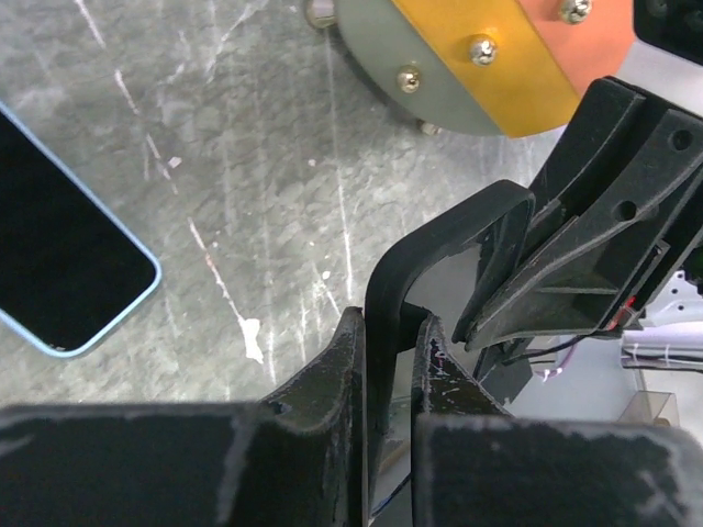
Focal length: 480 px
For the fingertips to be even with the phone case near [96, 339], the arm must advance 5.2cm.
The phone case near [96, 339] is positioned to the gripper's left.
